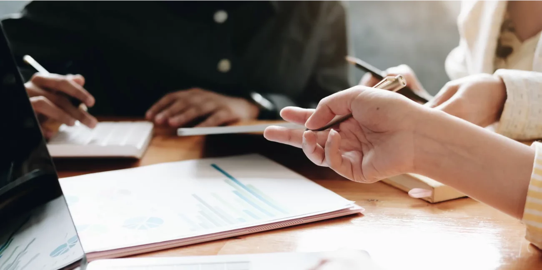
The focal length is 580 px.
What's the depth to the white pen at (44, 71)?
79.7 centimeters
